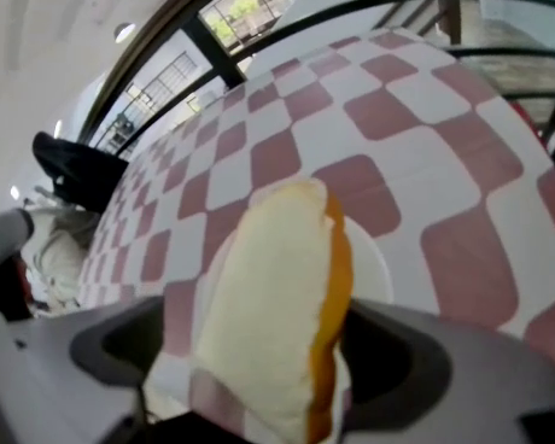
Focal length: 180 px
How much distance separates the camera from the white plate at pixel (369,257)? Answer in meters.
around 0.128 metres
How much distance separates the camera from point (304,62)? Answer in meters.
around 0.291 metres
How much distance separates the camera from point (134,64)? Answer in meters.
around 0.324 metres
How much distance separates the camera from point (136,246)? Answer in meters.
around 0.270 metres
